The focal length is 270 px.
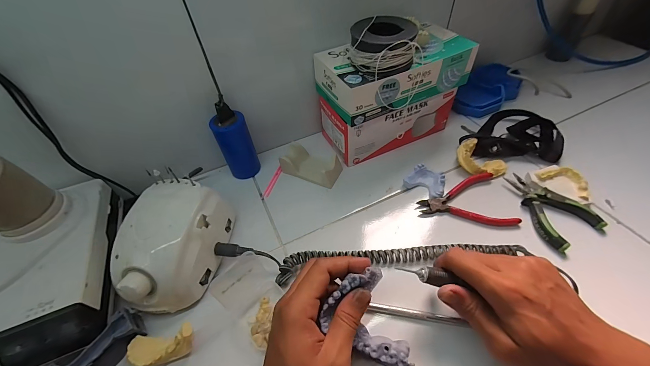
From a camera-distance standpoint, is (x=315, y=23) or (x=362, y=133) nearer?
(x=362, y=133)

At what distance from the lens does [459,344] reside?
27.7 cm

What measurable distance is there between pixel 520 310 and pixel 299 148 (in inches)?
13.61

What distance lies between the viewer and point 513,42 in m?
0.530

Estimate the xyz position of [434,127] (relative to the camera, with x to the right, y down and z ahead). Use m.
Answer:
(0.187, -0.095, 0.469)

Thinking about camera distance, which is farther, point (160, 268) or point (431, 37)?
point (431, 37)

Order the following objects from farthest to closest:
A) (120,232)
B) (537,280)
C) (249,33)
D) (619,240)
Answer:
(249,33)
(619,240)
(120,232)
(537,280)

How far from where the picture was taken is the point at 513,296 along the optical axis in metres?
0.229

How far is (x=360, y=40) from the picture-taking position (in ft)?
1.086

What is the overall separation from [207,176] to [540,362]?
0.455m

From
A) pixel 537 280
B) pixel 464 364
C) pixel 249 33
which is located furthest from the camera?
pixel 249 33

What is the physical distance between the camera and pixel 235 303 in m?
0.299

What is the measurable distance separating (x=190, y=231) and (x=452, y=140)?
0.437 meters

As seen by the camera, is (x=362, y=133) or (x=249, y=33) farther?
(x=249, y=33)

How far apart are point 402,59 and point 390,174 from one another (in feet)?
0.796

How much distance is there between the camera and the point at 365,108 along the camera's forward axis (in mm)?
367

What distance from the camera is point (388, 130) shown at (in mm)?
426

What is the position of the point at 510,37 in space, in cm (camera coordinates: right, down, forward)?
(35.4, -27.7, 52.3)

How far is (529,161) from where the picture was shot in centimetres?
43.1

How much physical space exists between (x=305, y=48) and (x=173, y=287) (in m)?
0.444

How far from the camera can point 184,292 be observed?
0.305 meters

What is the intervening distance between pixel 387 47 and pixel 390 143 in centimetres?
16.0

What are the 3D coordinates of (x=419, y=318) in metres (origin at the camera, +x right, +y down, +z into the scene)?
(0.101, 0.145, 0.294)
